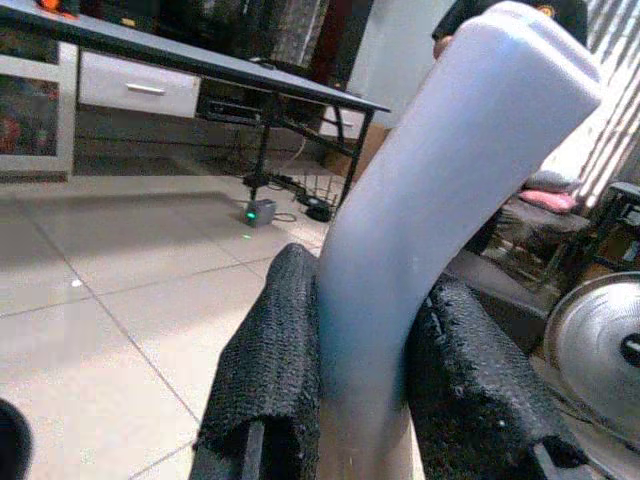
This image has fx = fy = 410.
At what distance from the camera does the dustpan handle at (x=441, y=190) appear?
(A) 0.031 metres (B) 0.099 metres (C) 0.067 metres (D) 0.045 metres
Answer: (C)
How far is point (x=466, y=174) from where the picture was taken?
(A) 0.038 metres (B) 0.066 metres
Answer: (B)
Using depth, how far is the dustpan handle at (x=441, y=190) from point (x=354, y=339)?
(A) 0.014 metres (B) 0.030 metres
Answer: (B)
